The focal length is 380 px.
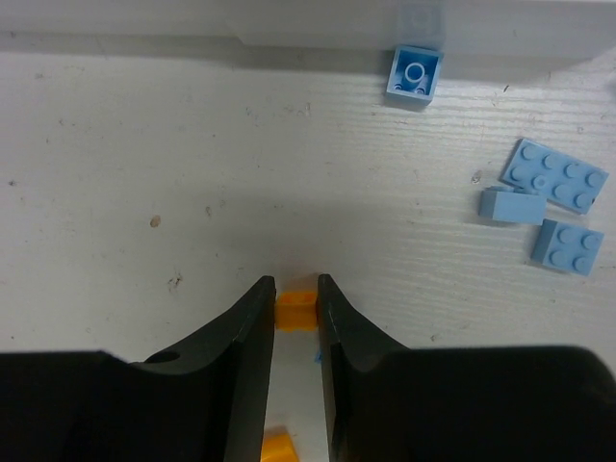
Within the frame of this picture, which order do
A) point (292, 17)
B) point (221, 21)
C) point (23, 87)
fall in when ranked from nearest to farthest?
point (292, 17) → point (221, 21) → point (23, 87)

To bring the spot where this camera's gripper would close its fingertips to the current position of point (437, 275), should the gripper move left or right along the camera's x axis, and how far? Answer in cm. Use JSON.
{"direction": "right", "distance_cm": 5.4}

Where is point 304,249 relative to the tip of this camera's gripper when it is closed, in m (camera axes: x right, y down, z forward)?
(0.003, -0.013, 0.003)

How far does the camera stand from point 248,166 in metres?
0.151

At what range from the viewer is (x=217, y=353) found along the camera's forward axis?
2.96 inches

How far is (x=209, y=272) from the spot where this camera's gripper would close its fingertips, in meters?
0.039

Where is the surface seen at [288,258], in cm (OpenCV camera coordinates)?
(-0.9, 1.0, 15.4)

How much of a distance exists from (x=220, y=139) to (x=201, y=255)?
1.91 inches

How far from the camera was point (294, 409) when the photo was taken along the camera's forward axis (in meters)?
0.163

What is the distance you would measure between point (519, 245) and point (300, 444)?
4.81 inches

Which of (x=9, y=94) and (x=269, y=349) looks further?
(x=9, y=94)

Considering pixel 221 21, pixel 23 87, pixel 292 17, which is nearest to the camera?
pixel 292 17

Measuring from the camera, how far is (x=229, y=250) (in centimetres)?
15.7

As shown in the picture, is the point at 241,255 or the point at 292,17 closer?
the point at 292,17

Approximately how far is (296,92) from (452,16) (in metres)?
0.060

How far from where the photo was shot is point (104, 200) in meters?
0.162

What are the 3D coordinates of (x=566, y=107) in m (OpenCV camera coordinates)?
(0.090, -0.044, 0.132)

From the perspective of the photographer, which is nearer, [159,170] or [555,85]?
[555,85]

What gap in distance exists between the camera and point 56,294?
6.77 inches

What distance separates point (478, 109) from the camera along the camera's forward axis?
0.136m

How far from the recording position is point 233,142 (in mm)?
150

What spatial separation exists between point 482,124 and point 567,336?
86mm

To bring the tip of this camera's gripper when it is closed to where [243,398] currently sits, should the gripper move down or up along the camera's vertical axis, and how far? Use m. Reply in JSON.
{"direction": "down", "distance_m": 0.021}

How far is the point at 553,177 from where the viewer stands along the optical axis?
0.133m

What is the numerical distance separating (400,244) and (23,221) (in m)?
0.166

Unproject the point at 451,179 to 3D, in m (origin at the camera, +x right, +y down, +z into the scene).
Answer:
(0.053, -0.020, 0.141)

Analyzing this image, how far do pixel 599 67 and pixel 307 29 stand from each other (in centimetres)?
10.0
